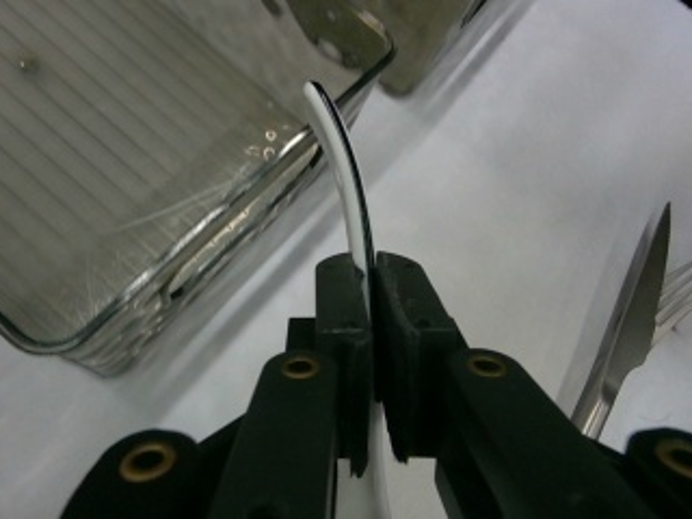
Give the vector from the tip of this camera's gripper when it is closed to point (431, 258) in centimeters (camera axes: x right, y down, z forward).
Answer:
(3.7, -0.8, 12.1)

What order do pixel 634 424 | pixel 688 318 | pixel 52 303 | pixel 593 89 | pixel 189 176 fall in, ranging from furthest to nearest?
pixel 593 89 > pixel 688 318 > pixel 634 424 > pixel 189 176 > pixel 52 303

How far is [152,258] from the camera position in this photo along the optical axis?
19.5 centimetres

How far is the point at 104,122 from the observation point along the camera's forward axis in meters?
0.208

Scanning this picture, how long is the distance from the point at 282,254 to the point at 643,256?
0.209 metres

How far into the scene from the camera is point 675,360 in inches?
10.14

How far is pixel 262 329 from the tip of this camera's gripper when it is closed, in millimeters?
97

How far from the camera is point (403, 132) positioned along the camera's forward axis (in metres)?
0.257

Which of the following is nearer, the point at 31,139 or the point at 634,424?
the point at 31,139

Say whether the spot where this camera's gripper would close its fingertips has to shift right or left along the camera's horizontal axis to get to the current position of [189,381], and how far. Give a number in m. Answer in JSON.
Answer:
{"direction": "left", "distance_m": 0.067}

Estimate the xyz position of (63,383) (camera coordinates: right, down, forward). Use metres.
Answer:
(-0.106, 0.047, 0.171)

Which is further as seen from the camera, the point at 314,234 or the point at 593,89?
the point at 593,89

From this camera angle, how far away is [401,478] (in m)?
0.195

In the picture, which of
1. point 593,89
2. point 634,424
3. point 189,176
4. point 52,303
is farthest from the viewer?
point 593,89

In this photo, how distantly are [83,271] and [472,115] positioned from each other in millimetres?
220

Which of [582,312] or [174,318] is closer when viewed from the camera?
[174,318]

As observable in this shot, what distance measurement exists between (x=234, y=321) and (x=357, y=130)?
4.72 inches

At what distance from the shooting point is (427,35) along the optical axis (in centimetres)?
22.1

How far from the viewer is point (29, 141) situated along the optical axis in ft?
0.641

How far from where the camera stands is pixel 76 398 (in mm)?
171

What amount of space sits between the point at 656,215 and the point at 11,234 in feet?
1.113

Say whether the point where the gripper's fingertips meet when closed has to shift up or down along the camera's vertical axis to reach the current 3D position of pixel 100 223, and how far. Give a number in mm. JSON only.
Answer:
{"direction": "up", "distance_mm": 23}

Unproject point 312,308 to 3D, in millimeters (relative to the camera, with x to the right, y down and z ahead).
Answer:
(-15, 22, 208)

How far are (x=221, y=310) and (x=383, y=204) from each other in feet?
0.315

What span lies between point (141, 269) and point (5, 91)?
0.102 meters

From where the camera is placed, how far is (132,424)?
17.4 centimetres

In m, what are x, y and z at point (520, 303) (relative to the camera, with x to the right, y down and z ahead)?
(0.088, 0.022, 0.241)
